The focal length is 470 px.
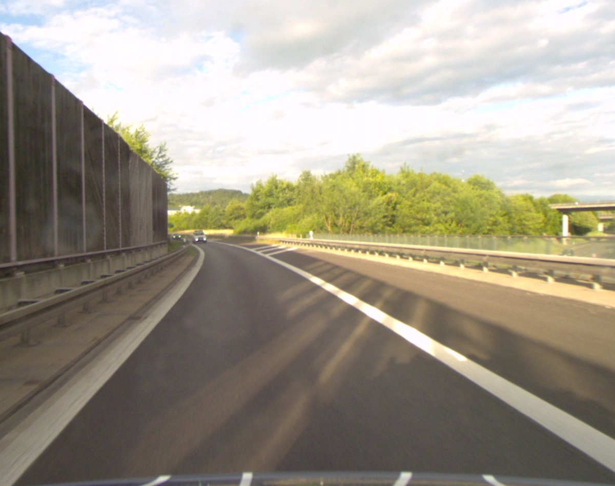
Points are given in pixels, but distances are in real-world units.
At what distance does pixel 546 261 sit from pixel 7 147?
10.8 metres

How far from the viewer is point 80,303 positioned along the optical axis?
7371mm

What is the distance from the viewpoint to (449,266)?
16.4 meters

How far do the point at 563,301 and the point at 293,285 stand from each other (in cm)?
646

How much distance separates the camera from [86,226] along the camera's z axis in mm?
11673

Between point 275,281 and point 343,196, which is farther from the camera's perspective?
point 343,196

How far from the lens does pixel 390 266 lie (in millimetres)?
18160

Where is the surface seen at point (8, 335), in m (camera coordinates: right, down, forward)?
(-3.37, 1.04, 4.87)

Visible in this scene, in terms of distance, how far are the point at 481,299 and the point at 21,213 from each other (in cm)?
910

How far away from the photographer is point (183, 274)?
18.5 m

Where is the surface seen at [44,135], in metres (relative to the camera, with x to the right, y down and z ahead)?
(-5.43, -2.19, 8.97)

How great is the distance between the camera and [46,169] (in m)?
9.01

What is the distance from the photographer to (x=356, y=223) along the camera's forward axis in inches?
1545

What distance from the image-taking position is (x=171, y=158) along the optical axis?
46978 mm

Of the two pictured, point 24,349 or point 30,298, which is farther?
point 30,298

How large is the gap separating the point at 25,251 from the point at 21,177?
136cm

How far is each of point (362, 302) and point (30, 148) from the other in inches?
287

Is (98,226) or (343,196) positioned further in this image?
(343,196)

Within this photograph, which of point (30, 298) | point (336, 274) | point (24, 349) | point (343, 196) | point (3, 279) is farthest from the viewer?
point (343, 196)

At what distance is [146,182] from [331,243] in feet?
42.9

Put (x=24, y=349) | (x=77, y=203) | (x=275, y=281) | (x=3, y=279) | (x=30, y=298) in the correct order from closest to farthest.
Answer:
(x=24, y=349) → (x=3, y=279) → (x=30, y=298) → (x=77, y=203) → (x=275, y=281)

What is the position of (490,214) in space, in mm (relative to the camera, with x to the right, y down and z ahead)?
(26008, -4132, 72693)

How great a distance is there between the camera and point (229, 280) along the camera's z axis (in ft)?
51.8
